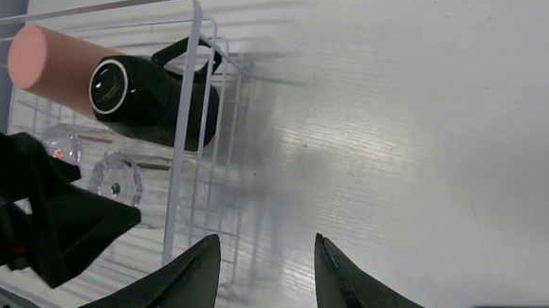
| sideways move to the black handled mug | left 12 cm |
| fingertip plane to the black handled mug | 18 cm |
